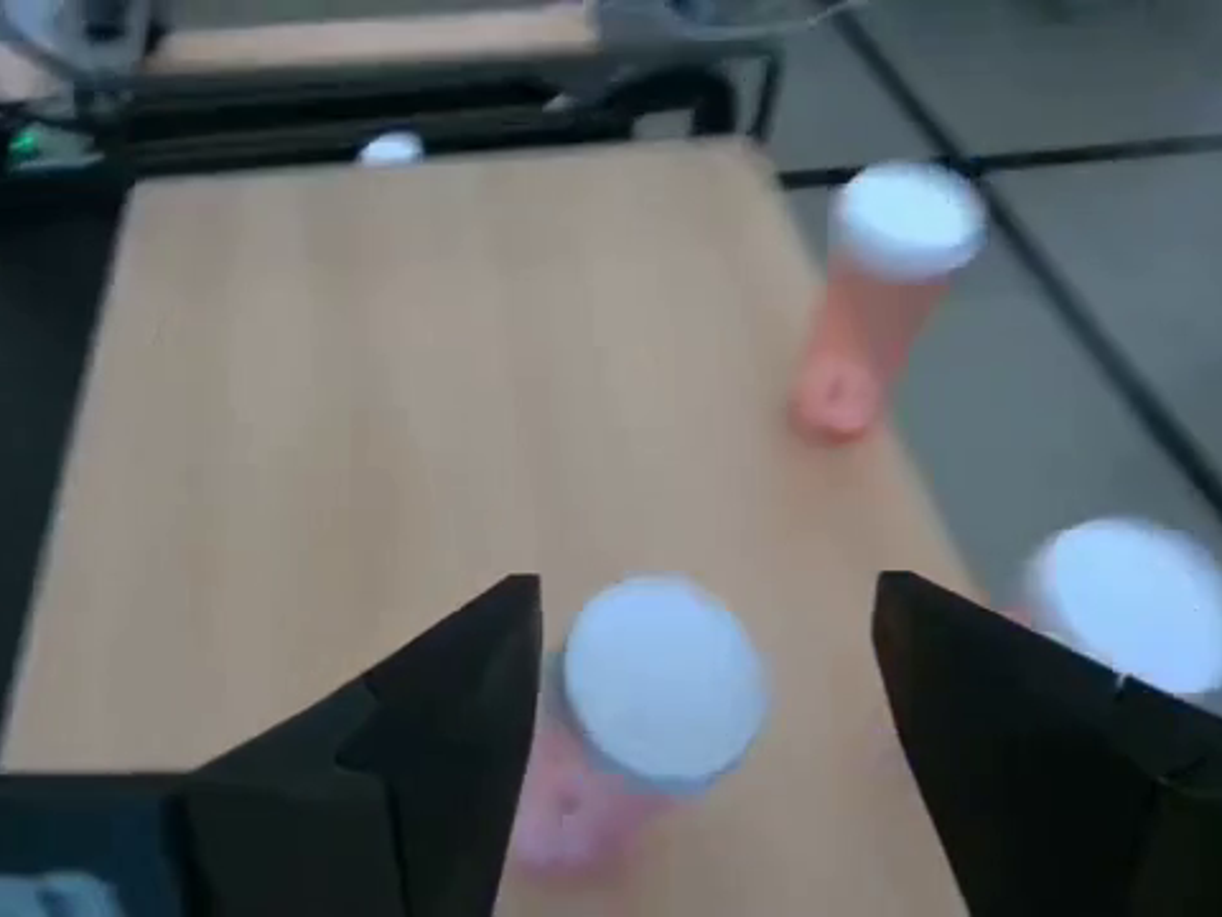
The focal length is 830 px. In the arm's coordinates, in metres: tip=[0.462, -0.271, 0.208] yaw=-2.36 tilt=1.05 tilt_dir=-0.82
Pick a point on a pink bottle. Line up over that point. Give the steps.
Pink bottle: pixel (650, 714)
Where the gripper would land: (707, 603)
Error right in the picture ~ -0.008 m
Error up in the picture ~ -0.015 m
Picture right, in the arm's axes = (cos(yaw), sin(yaw)) = (cos(-2.36), sin(-2.36)) = (-0.710, -0.704)
Picture up, in the arm's axes = (-sin(yaw), cos(yaw)) = (0.704, -0.710)
Move = error right * picture right + error up * picture up = -0.008 * (-0.710, -0.704) + (-0.015) * (0.704, -0.710) = (-0.005, 0.016) m
New position = tip + move = (0.462, -0.271) + (-0.005, 0.016) = (0.457, -0.255) m
Length of the move = sqrt((-0.005)**2 + 0.016**2) = 0.017 m
Lined up before the move (within 0.02 m)? 0.017 < 0.02, so yes
